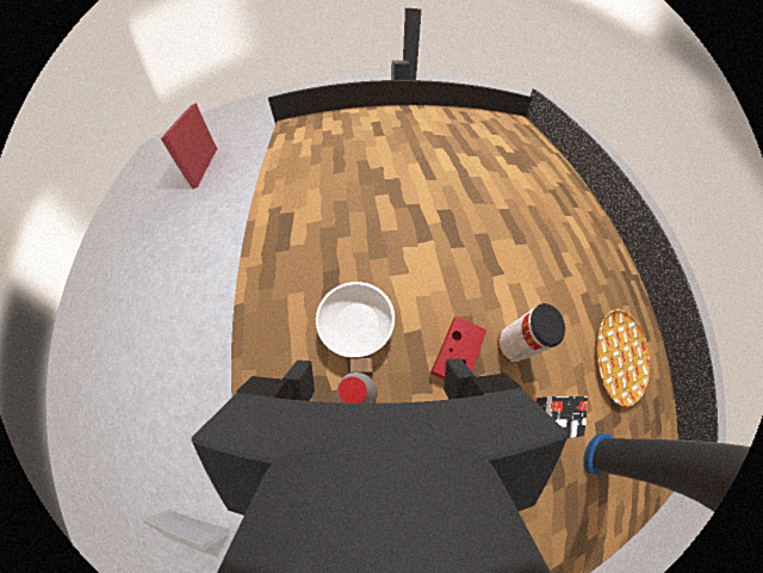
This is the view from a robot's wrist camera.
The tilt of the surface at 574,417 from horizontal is 0 degrees.
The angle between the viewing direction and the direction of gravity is 26 degrees.
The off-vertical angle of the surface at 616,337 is 90 degrees.
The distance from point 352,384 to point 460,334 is 22.2 cm.
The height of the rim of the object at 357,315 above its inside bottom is 3.2 cm.
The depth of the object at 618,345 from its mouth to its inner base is 1.6 cm.
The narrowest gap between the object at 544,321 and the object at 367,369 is 22.1 cm.
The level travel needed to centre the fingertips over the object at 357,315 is 11.8 cm.
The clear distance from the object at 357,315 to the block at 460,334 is 8.4 cm.
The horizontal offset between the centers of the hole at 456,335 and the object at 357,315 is 16.7 cm.
